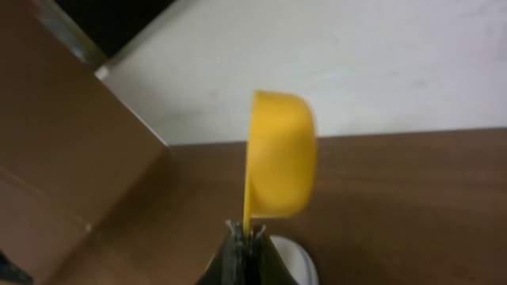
[INFO] hand-frame displacement to the scoop seen at [282, 146]: 1.2 cm right, 3.0 cm up and 1.6 cm forward
